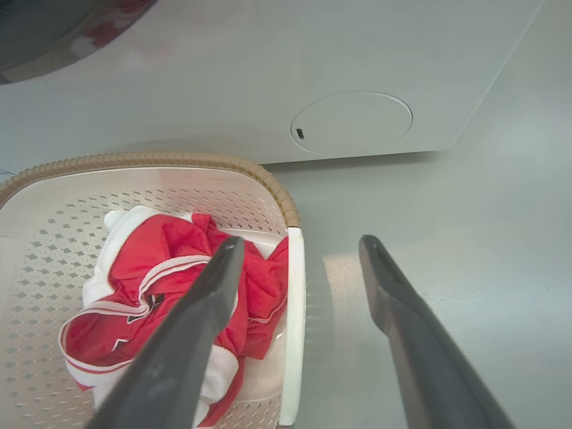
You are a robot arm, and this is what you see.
what's the gap in depth from pixel 108,346 to pixel 133,216 1.9 inches
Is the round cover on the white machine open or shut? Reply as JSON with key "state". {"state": "shut"}
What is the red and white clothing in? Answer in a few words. In a plastic basket
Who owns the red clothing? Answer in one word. Unknown
distance from camera to the basket at 109,159? 10.2 inches
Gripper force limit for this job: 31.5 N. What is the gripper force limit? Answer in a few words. 31.5 N
